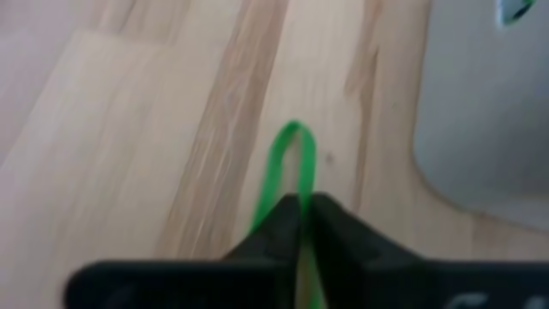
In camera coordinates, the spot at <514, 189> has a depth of 81 millimeters.
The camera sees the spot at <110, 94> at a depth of 117 millimeters.
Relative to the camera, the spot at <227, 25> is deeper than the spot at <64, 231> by 28 millimeters.
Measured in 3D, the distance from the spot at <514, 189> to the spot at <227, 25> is 127 millimeters.
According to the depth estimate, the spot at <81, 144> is 111 millimeters from the camera.
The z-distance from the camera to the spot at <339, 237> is 69 millimeters.
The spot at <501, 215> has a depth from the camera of 104 millimeters.
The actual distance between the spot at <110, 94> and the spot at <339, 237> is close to 109 millimeters.
